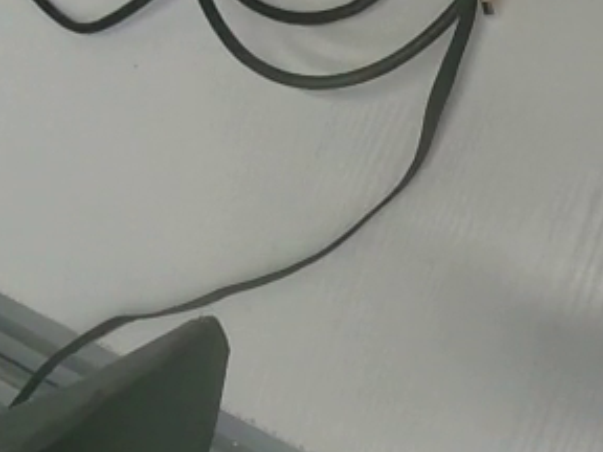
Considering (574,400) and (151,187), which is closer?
(574,400)

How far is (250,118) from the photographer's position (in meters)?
0.369

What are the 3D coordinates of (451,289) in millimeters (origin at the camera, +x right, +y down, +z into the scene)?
(61, 25, 324)

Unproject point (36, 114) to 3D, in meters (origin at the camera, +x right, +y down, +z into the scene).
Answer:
(-0.126, -0.055, 0.422)

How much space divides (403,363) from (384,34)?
0.138 m

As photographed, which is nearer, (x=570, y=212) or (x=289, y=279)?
(x=570, y=212)

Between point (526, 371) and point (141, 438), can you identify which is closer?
point (141, 438)

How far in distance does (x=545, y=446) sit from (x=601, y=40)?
161mm

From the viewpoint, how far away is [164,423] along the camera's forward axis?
4.91 inches

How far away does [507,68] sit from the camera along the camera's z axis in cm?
31.8

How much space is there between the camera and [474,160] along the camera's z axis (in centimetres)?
32.2

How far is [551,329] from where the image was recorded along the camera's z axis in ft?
1.001

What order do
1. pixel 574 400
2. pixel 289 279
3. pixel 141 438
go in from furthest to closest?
pixel 289 279
pixel 574 400
pixel 141 438

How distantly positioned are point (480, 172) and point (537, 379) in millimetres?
86

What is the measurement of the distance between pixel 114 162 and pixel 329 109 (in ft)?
0.364

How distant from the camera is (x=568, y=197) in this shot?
30.5cm

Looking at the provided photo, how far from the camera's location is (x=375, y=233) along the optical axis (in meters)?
0.339

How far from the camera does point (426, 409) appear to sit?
12.83 inches

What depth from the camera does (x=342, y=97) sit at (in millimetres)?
350

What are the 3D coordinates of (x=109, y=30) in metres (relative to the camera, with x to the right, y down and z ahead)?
(-0.088, -0.093, 0.405)

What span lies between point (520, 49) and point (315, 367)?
158 millimetres

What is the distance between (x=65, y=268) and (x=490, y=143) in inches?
8.38

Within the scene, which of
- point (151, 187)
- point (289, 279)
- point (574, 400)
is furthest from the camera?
point (151, 187)
